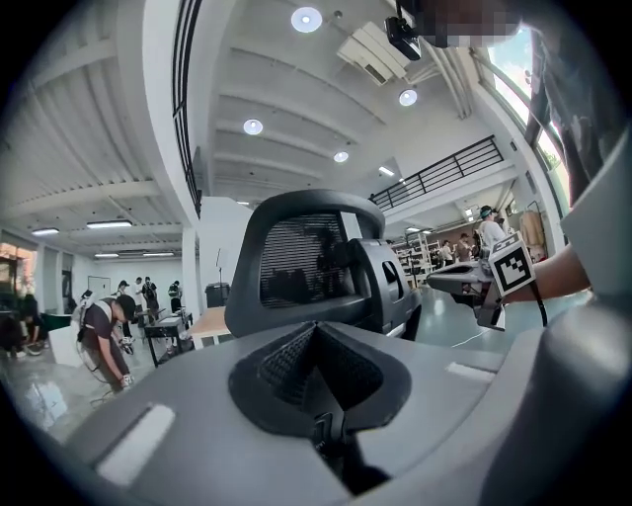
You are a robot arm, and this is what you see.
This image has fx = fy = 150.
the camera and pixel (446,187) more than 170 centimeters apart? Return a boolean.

True

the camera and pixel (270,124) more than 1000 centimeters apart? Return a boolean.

False

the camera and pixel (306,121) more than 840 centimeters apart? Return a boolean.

False

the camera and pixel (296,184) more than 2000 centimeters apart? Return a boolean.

False

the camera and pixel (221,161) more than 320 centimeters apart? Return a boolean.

True

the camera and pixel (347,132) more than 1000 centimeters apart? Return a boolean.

False

